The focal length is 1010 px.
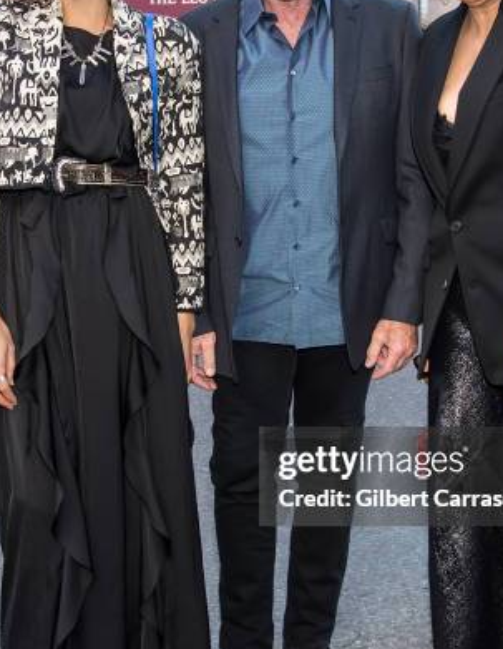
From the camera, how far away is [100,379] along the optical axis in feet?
7.87

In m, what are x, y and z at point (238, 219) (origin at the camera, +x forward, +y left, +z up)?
(2.66, 0.03, 0.28)

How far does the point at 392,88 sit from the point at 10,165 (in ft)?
3.32

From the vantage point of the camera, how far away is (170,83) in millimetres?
2444

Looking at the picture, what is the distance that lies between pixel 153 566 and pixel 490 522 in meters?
0.83

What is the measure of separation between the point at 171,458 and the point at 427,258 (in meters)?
0.83

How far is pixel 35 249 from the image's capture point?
235 centimetres

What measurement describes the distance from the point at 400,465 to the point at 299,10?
2015 millimetres

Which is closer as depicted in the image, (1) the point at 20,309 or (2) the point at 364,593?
(1) the point at 20,309

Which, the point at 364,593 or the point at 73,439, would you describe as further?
the point at 364,593

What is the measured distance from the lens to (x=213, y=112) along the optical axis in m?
2.63

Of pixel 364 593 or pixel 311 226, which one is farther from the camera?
pixel 364 593

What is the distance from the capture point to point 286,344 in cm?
278

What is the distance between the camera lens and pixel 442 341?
8.23 feet

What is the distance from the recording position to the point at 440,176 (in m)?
2.42

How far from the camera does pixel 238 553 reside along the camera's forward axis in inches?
113

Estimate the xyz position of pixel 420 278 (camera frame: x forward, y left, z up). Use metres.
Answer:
(2.63, -0.44, 0.12)

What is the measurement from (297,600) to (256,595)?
5.2 inches

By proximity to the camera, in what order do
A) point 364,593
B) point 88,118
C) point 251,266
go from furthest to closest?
point 364,593
point 251,266
point 88,118

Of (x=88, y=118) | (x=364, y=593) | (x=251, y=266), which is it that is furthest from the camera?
(x=364, y=593)

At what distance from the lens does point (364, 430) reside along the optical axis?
3.01m

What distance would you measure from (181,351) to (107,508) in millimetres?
419

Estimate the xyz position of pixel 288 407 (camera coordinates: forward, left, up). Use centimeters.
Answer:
(290, -10, -24)
